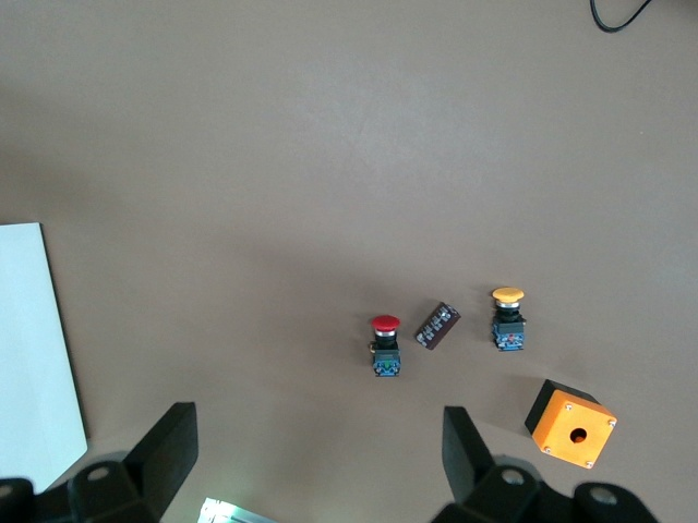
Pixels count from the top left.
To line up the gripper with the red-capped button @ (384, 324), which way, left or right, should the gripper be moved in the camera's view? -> right
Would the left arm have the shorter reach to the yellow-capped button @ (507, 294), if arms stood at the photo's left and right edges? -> no
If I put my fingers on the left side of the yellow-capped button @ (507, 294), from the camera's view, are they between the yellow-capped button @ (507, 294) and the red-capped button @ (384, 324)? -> yes
